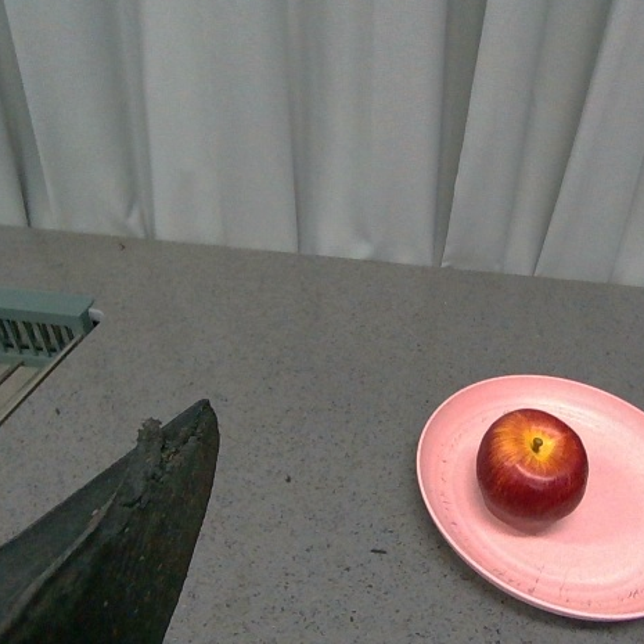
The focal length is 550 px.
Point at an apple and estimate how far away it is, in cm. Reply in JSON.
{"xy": [533, 470], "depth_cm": 37.7}
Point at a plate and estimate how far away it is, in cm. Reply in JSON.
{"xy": [625, 557], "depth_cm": 39.4}
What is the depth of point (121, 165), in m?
0.745
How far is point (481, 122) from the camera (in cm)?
63.7
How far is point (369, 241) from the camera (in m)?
0.755
